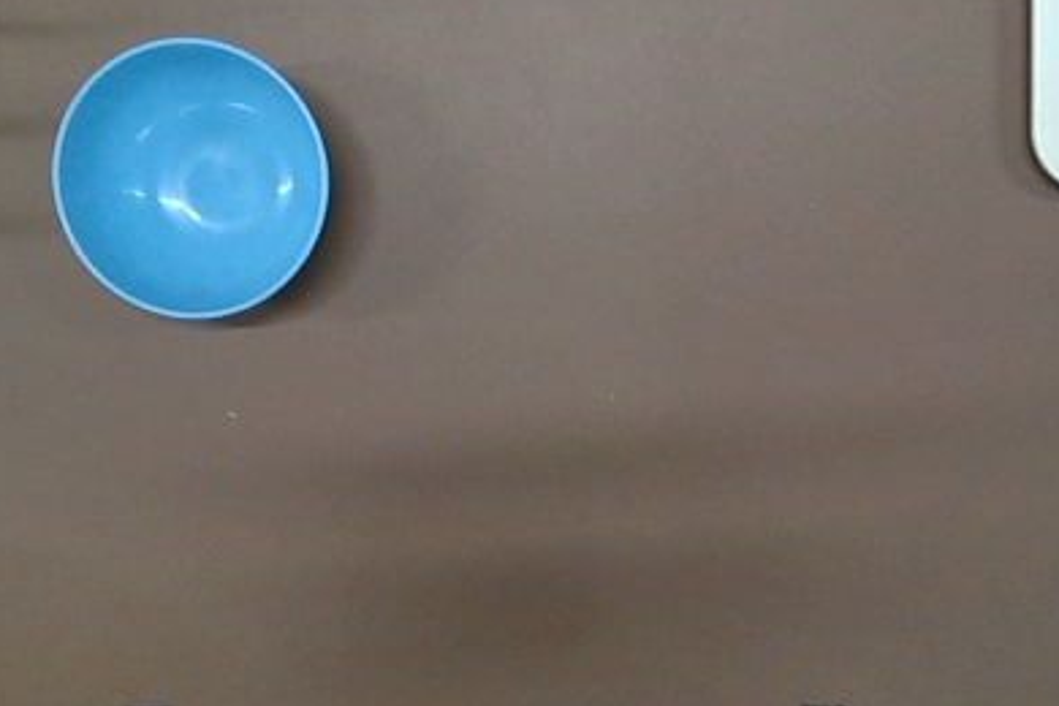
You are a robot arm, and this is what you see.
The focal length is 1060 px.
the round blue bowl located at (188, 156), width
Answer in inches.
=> 5.1 in or so.
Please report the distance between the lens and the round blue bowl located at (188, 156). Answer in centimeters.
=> Roughly 53.9 cm from the viewpoint.
